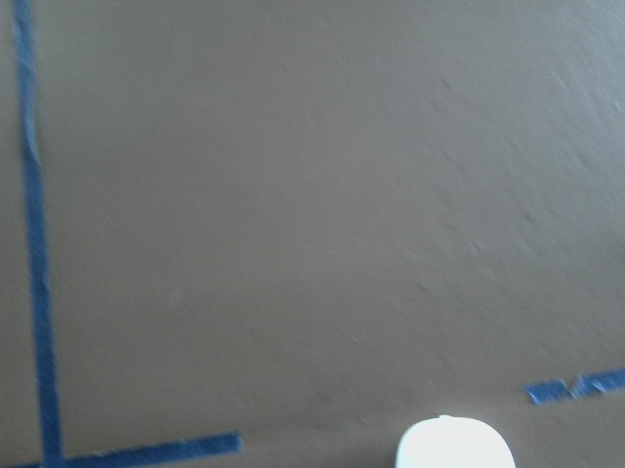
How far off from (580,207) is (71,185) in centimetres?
26.9

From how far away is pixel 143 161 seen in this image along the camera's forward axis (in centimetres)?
23.9

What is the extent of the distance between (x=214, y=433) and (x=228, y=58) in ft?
0.642

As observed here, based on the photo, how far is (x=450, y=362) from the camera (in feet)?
0.765

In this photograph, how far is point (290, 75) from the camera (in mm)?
245

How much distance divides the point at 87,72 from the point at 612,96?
285 mm

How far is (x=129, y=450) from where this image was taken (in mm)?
225

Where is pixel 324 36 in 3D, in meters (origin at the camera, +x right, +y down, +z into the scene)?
(0.006, -0.109, 0.247)

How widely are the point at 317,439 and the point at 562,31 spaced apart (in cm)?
25.6

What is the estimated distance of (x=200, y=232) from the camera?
0.774ft

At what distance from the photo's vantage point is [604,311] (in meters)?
0.237

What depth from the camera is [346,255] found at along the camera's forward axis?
23.7 cm

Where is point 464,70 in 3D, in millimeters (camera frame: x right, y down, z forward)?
(82, -91, 247)

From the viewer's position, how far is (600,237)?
0.241 metres

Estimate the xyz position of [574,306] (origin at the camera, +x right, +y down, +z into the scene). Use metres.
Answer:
(0.137, 0.037, 0.237)

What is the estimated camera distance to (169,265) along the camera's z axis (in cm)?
23.4

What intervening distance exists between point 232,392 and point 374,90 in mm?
175

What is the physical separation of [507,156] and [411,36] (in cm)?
8.4

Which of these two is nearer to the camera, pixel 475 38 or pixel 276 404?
pixel 276 404
